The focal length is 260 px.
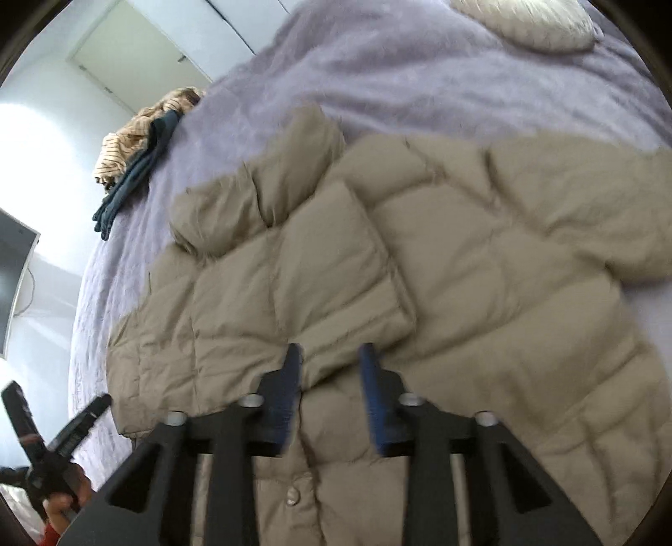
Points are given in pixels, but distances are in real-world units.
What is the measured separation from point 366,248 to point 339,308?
0.156 ft

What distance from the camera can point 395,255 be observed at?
0.19 metres

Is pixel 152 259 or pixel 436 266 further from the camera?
pixel 152 259

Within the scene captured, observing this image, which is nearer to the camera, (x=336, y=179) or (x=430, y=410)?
(x=430, y=410)

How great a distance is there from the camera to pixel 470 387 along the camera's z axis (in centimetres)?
12.6

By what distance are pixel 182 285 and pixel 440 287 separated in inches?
10.17

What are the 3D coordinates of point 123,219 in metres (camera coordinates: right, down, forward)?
(-0.595, -0.186, 0.547)

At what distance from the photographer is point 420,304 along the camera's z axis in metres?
0.16

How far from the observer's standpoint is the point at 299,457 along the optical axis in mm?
151

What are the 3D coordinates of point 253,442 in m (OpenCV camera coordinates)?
(-0.023, 0.047, 0.064)

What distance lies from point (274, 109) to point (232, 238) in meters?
0.29

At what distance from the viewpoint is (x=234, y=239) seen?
0.26m

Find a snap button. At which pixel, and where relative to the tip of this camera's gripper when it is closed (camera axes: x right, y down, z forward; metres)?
[291,495], offset (-0.029, 0.112, 0.006)

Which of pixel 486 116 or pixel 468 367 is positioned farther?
pixel 486 116

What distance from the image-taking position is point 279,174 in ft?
0.79

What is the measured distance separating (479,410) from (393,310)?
0.09 meters

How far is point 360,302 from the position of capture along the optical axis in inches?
6.83

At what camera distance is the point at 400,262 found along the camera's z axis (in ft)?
0.60
